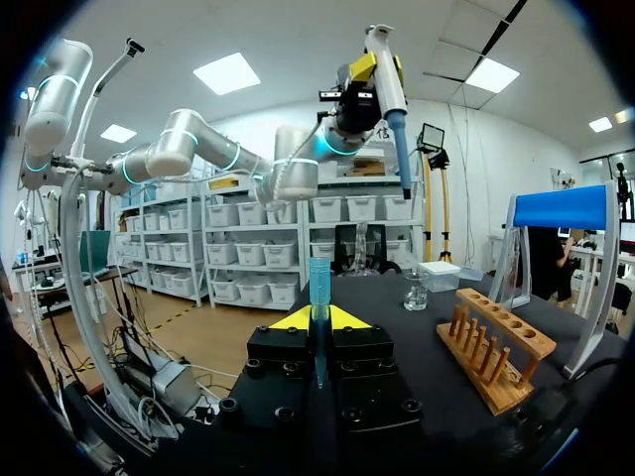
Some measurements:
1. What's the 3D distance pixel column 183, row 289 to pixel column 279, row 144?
The distance from pixel column 183, row 289 to pixel column 279, row 144 is 2.568 meters.
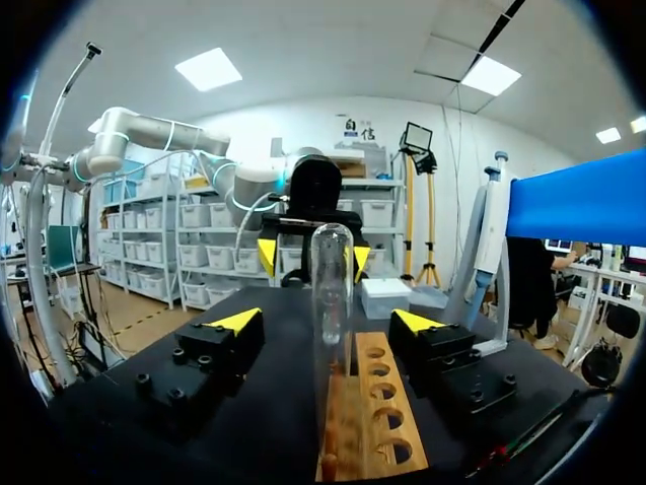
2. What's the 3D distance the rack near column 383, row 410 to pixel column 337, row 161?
The distance from the rack near column 383, row 410 to pixel column 337, row 161 is 2.116 meters.
